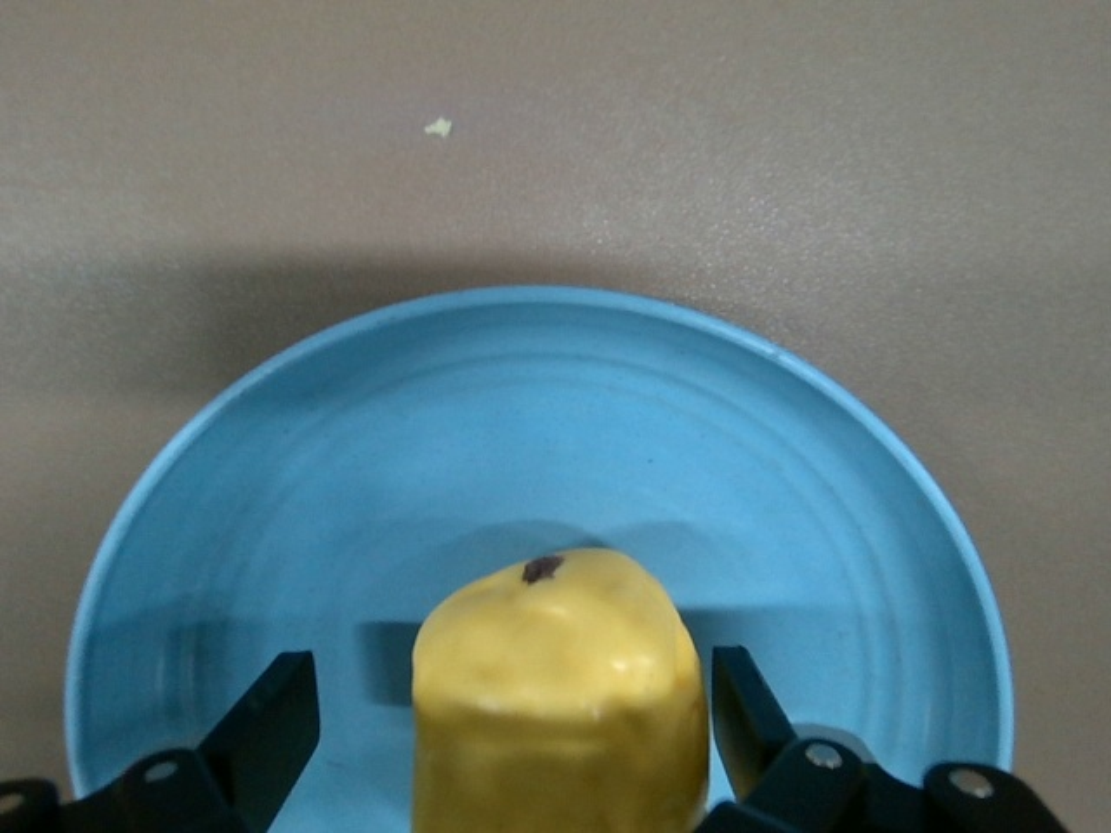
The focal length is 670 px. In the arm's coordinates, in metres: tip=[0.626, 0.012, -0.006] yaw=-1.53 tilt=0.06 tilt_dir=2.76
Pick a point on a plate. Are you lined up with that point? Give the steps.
Plate: at (445, 438)
Going straight down, the gripper lands at: (515, 663)
Offset right in the picture ≈ -0.013 m
Offset up in the picture ≈ 0.059 m
Picture right, in the arm's axes = (cos(yaw), sin(yaw)) = (cos(-1.53), sin(-1.53)) = (0.041, -0.999)
Picture up, in the arm's axes = (-sin(yaw), cos(yaw)) = (0.999, 0.041)
Move = offset right · picture right + offset up · picture up = -0.013 · (0.041, -0.999) + 0.059 · (0.999, 0.041) = (0.058, 0.015) m
Goal = tip + move = (0.626, 0.012) + (0.058, 0.015) = (0.684, 0.027) m
Length of the move = √(0.058² + 0.015²) = 0.060 m
Lined up (within 0.02 m)? 0.060 ≥ 0.02, so no
